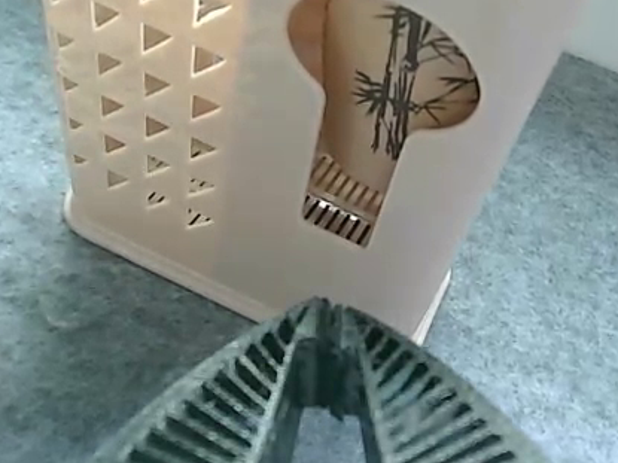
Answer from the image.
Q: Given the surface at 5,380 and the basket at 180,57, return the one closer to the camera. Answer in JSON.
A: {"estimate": "basket at 180,57"}
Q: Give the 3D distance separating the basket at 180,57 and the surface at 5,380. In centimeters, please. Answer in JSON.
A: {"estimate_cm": 11.1}
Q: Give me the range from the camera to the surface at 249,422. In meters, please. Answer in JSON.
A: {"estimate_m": 0.098}
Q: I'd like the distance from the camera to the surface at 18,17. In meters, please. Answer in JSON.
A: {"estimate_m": 0.338}
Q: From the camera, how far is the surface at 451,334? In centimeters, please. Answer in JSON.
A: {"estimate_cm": 25.1}
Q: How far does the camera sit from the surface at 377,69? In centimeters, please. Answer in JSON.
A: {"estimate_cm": 15.9}
